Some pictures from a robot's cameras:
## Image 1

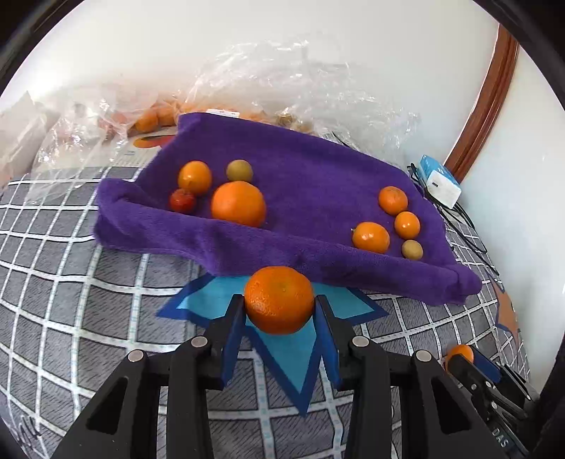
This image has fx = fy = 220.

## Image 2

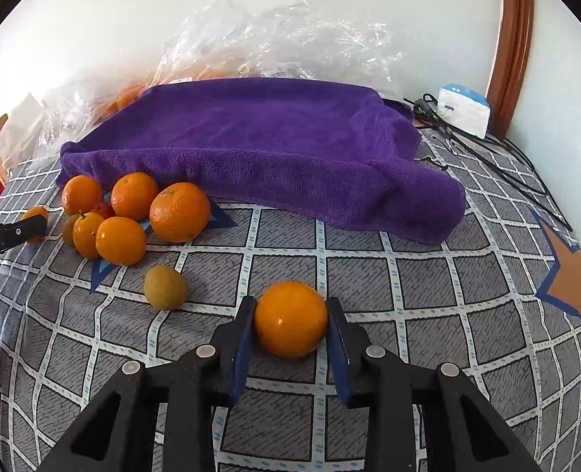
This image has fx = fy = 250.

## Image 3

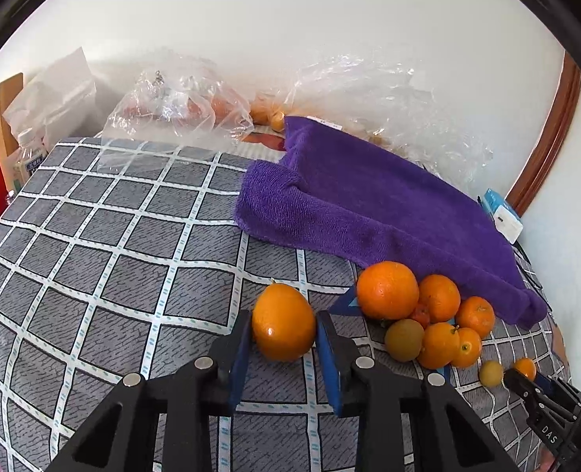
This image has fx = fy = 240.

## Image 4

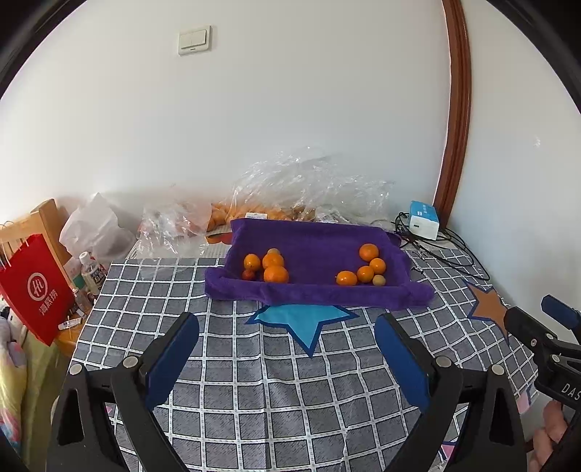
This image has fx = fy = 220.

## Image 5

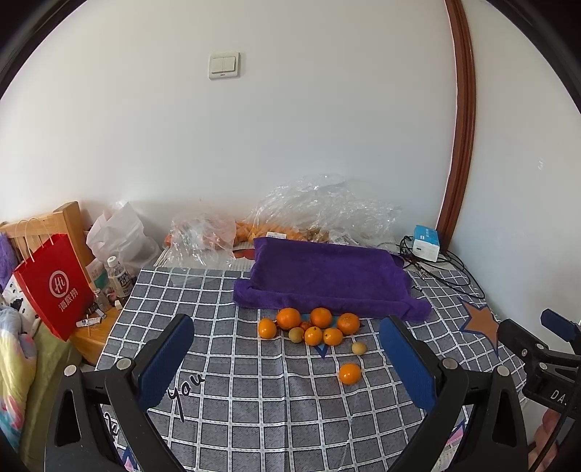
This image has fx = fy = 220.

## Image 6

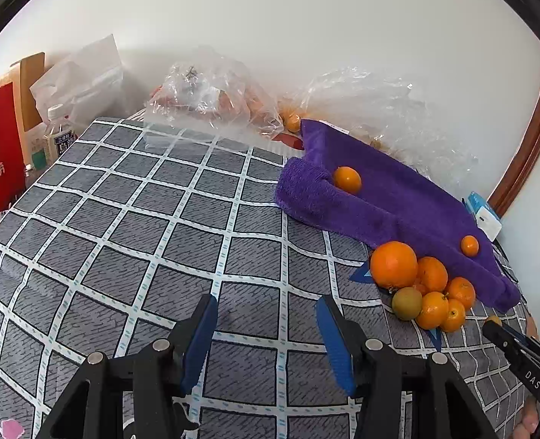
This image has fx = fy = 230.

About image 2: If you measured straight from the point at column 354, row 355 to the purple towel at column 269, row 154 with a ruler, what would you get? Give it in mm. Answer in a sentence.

I get 126mm.

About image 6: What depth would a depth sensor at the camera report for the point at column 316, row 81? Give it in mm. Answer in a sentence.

Its depth is about 377mm.

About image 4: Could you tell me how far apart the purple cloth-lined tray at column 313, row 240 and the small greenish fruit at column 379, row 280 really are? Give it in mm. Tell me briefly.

Straight line: 185mm.

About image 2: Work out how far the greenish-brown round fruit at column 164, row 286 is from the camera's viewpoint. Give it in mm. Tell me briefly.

Somewhere near 115mm.

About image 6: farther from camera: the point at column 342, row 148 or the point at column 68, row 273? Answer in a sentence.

The point at column 342, row 148 sits farther back.

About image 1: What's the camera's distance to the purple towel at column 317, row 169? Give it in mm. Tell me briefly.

283mm or so.

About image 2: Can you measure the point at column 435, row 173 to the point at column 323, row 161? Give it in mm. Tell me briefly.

Around 71mm, point to point.

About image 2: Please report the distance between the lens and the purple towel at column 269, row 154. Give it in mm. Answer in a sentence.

I'd estimate 154mm.

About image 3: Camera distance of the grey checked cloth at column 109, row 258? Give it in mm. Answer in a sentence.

I'd say 123mm.

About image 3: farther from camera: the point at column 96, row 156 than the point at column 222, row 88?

No.

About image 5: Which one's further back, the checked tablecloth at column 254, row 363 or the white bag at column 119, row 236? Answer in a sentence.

I think the white bag.

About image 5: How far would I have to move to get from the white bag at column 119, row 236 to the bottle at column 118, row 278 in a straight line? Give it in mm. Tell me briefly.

Around 136mm, point to point.

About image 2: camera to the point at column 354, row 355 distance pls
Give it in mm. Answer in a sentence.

I'd estimate 73mm.

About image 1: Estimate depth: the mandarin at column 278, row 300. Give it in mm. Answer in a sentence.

Its depth is about 106mm.

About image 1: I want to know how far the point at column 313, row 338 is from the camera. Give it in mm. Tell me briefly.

Close to 140mm.

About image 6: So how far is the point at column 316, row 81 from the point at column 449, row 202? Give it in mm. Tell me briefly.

Looks like 337mm.

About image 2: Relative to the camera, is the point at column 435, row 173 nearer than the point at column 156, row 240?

Yes.

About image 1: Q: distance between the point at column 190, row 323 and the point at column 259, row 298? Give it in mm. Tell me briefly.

Approximately 53mm.

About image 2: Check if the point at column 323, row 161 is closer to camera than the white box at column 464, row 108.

Yes.

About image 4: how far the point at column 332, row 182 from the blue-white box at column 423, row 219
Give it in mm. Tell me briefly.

Estimated: 275mm.

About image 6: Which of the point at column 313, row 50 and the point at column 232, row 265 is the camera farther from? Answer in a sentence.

That would be the point at column 313, row 50.

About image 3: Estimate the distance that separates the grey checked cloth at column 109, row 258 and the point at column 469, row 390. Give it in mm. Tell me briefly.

About 279mm.

